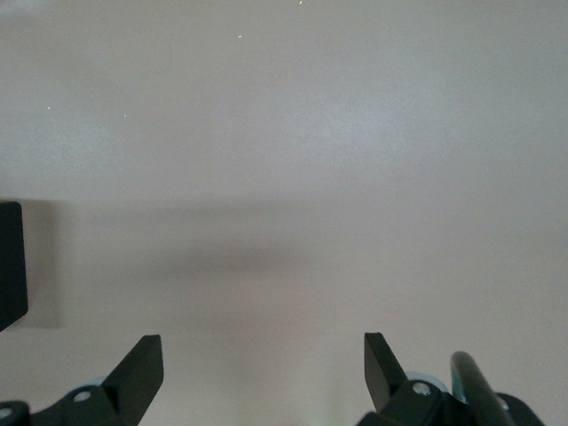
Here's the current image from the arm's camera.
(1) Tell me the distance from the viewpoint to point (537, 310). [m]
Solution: 0.613 m
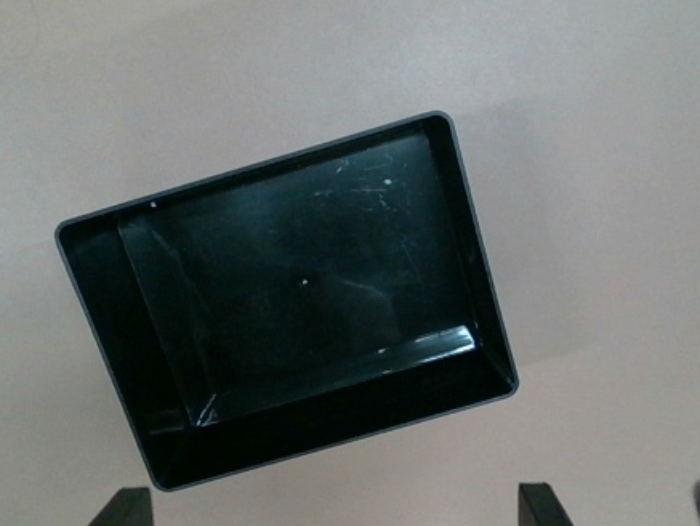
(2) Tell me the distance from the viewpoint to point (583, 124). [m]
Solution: 0.549 m
